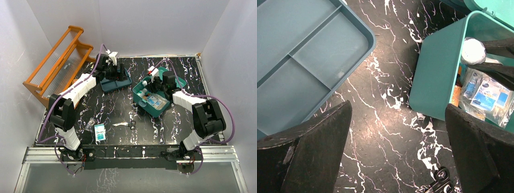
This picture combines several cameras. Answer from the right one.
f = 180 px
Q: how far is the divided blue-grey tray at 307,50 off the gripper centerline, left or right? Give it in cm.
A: left by 13.6 cm
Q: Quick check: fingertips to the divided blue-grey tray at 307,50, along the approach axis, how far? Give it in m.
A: 0.126 m
